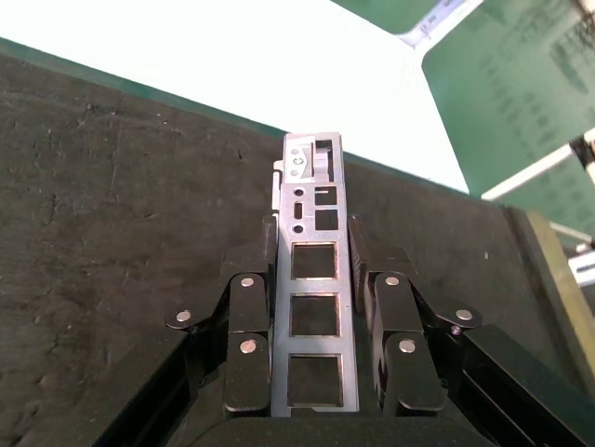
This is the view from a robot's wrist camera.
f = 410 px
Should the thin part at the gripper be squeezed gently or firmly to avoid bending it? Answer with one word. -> Gently
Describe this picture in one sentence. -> A black gripper is around a thin silver metal part with rectangular cut-outs, above a dark, worn surface with a bright white area and a green area beyond it.
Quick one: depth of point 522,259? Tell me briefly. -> Along the camera's viewing axis, point 522,259 is 307 mm out.
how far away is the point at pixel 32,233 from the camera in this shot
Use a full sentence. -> From the viewpoint of this photo, the point at pixel 32,233 is 137 mm away.
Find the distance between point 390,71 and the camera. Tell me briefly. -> Point 390,71 is at a depth of 578 mm.
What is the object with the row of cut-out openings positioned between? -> It is between the two black jaws of the gripper.
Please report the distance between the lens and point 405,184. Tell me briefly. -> In camera coordinates, point 405,184 has a depth of 268 mm.
